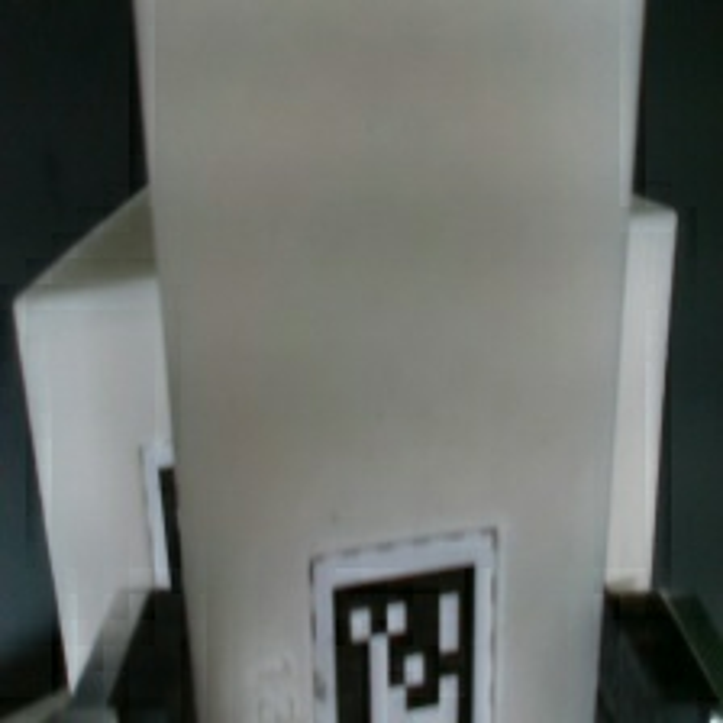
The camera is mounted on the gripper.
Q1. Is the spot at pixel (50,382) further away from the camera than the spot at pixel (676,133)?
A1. No.

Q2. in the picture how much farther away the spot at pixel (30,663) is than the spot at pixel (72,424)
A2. 128 millimetres.

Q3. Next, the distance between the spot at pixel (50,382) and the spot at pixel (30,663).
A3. 176 millimetres.

